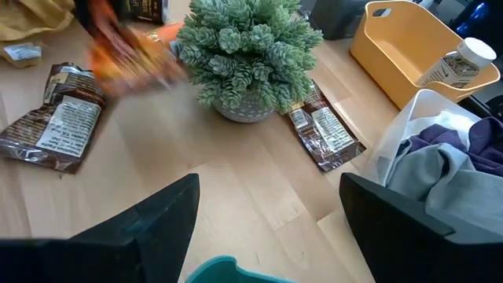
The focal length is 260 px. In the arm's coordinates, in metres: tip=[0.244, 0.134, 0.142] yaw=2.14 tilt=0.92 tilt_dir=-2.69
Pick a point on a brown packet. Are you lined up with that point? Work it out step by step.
Brown packet: at (45, 140)
Where the gripper would land if lowered vertically: (233, 249)
Offset right in the picture ≈ -0.193 m
Offset up in the picture ≈ 0.092 m
Picture right, in the arm's axes = (cos(yaw), sin(yaw)) = (cos(2.14), sin(2.14)) = (-0.539, 0.842)
Picture up, in the arm's axes = (-sin(yaw), cos(yaw)) = (-0.842, -0.539)
Move = offset right × picture right + offset up × picture up = -0.193 × (-0.539, 0.842) + 0.092 × (-0.842, -0.539) = (0.027, -0.212) m
Goal = tip + move = (0.244, 0.134) + (0.027, -0.212) = (0.271, -0.078) m
Distance to move = √(0.027² + (-0.212)²) = 0.214 m
Lined up (within 0.02 m)? 0.214 ≥ 0.02, so no
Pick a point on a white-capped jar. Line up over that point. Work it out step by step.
White-capped jar: at (460, 65)
Where the gripper would land if lowered vertically: (233, 249)
Offset right in the picture ≈ 0.298 m
Offset up in the picture ≈ 0.233 m
Picture right, in the arm's axes = (cos(yaw), sin(yaw)) = (cos(2.14), sin(2.14)) = (-0.539, 0.842)
Picture up, in the arm's axes = (-sin(yaw), cos(yaw)) = (-0.842, -0.539)
Move = offset right × picture right + offset up × picture up = 0.298 × (-0.539, 0.842) + 0.233 × (-0.842, -0.539) = (-0.357, 0.125) m
Goal = tip + move = (0.244, 0.134) + (-0.357, 0.125) = (-0.113, 0.259) m
Distance to move = √((-0.357)² + 0.125²) = 0.378 m
Lined up before the move (within 0.02 m)? 0.378 ≥ 0.02, so no
